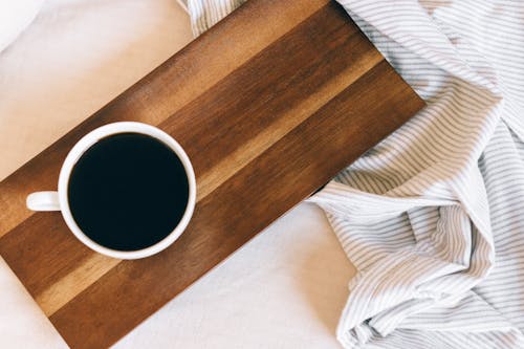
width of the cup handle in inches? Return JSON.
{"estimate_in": 0.5}
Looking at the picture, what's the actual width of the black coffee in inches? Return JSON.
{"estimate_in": 3.1}
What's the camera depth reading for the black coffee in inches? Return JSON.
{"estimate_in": 24.3}
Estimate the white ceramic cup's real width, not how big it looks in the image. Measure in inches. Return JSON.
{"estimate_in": 3.5}
